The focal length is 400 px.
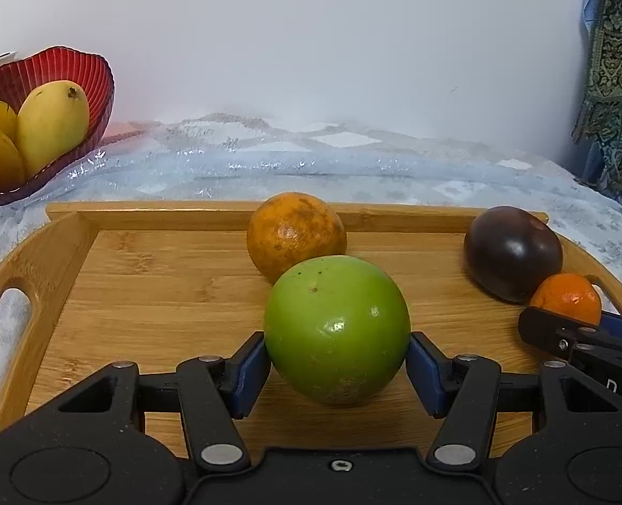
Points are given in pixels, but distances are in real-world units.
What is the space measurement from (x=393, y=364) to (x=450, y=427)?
0.060 meters

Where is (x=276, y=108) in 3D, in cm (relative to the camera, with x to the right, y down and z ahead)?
(-5.2, -21.1, 55.7)

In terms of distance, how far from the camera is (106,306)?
198 mm

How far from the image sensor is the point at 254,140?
456 millimetres

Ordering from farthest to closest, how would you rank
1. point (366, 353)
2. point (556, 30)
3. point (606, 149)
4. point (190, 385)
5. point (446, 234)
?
point (556, 30)
point (606, 149)
point (446, 234)
point (366, 353)
point (190, 385)

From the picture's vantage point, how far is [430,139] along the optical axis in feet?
1.831

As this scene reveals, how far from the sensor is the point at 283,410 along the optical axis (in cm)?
16.2

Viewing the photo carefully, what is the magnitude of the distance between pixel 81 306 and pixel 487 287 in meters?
0.235

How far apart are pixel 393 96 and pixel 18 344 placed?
0.556m

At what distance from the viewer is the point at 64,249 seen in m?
0.214

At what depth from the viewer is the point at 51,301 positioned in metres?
0.188

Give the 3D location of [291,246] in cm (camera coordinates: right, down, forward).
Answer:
(-1.0, -0.3, 19.4)

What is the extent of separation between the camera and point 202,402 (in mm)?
81

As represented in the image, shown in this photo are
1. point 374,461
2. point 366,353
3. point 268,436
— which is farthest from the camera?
point 268,436

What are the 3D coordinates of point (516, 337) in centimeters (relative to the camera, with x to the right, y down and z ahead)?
(11.6, 4.9, 20.0)

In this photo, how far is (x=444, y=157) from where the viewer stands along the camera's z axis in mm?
426

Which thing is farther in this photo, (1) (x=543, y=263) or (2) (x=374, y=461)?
(1) (x=543, y=263)

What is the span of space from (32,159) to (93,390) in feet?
1.008

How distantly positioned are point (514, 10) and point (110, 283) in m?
0.629

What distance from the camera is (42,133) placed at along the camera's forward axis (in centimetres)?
28.0

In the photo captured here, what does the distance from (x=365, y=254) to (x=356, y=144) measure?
0.259 metres

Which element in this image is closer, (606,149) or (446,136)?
(606,149)

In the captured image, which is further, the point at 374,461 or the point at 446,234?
the point at 446,234
